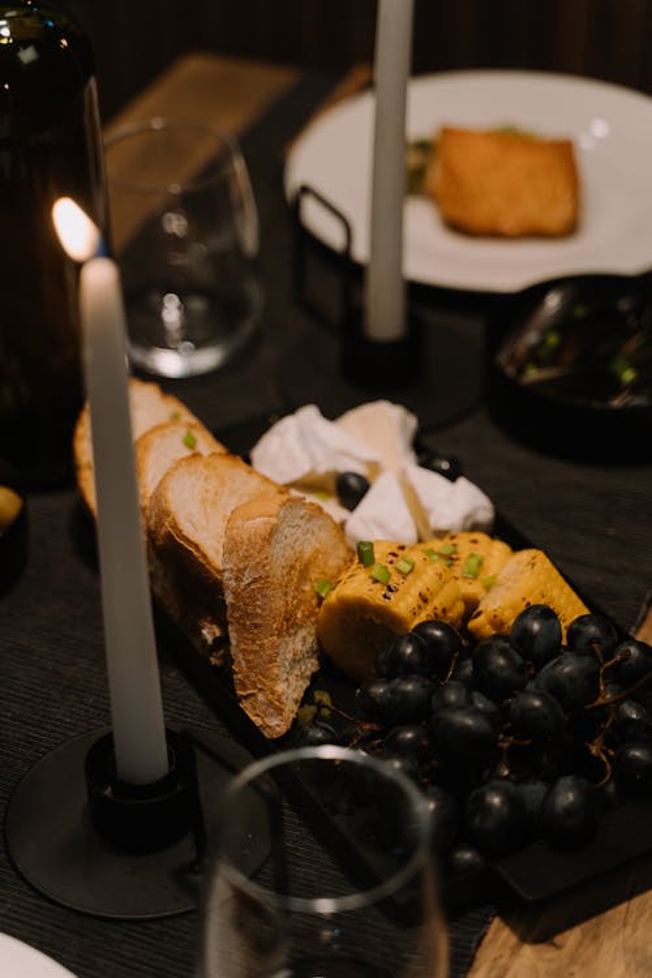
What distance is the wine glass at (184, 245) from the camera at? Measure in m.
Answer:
about 1.055 meters
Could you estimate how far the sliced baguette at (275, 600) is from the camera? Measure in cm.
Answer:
about 80.4 centimeters
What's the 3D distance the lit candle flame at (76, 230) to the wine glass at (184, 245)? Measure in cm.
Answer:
about 42.6 centimeters
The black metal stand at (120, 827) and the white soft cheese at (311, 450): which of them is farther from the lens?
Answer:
the white soft cheese
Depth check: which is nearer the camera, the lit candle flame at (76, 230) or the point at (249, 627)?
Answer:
the lit candle flame at (76, 230)
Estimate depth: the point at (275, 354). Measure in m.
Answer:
about 1.068 meters
